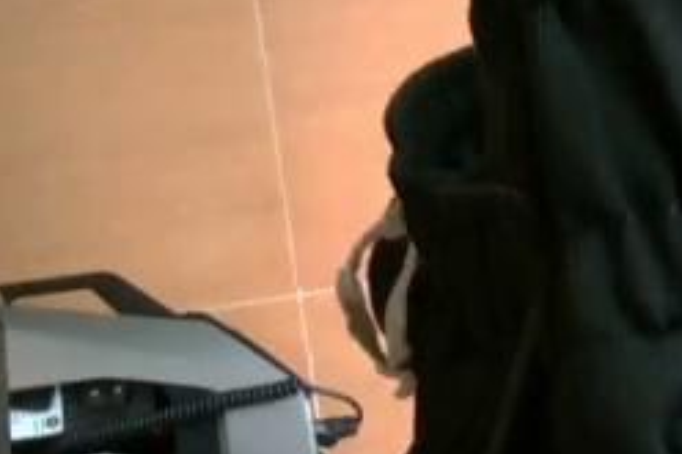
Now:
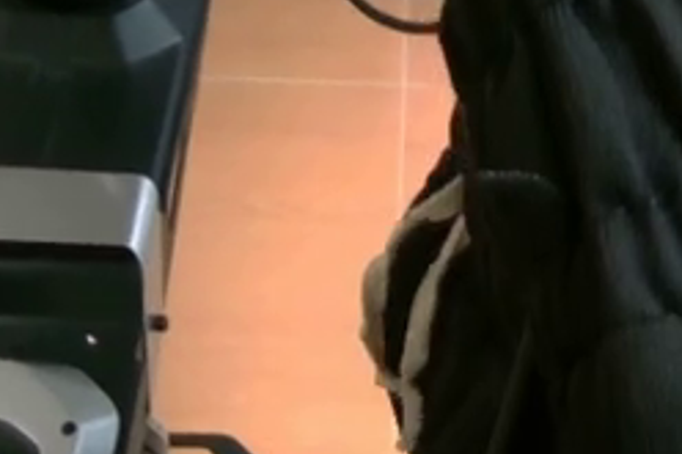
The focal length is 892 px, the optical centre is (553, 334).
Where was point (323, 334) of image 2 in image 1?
[189, 147]
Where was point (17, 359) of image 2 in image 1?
out of view
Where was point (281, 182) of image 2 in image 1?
out of view
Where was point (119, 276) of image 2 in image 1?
out of view
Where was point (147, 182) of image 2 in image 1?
out of view
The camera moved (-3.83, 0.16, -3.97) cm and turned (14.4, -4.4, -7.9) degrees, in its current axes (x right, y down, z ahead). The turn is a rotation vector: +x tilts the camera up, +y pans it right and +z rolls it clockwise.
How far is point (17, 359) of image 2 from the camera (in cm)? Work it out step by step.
Same point in image 1: out of view, so can't triangulate
Depth by eye ≈ 47.3 cm
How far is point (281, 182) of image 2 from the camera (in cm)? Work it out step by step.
Same point in image 1: out of view, so can't triangulate
Depth by eye ≈ 156.3 cm
